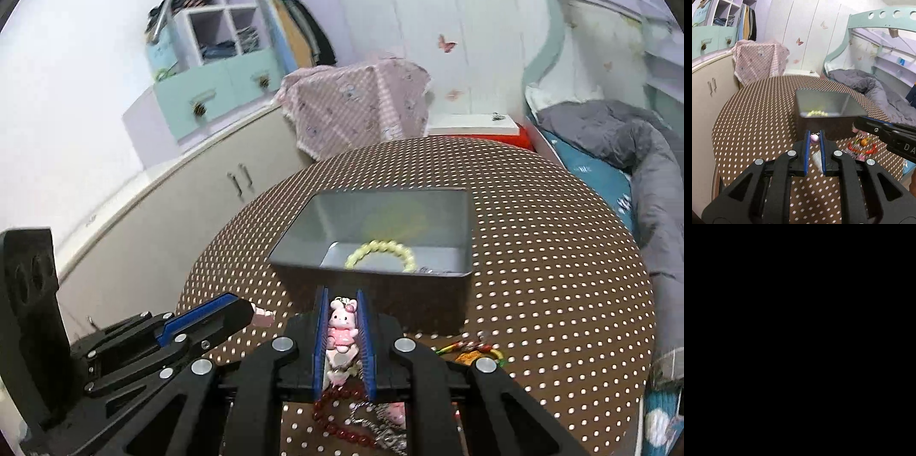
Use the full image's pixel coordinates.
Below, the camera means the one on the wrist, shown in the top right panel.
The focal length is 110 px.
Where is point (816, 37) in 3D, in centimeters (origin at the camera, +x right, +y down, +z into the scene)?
(18.5, -122.6, 142.8)

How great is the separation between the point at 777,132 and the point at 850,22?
2016 mm

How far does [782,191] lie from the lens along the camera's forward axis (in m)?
0.046

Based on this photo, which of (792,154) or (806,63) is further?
(806,63)

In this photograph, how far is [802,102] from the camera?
0.250 metres

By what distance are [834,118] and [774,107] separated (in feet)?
0.542

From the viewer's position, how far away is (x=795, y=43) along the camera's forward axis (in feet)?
4.788

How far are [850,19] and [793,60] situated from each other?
1284 millimetres

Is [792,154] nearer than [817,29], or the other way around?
[792,154]

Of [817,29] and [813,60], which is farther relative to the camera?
[813,60]

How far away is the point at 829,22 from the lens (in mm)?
1263

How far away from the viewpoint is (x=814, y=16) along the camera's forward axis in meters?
1.187

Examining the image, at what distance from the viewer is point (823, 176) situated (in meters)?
0.148

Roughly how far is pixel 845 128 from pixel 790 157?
5.91 inches

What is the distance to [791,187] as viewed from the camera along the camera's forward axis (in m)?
0.128

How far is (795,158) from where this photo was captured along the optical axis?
3.06 inches

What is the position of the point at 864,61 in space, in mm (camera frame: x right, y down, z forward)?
(1227, -1025, 1741)
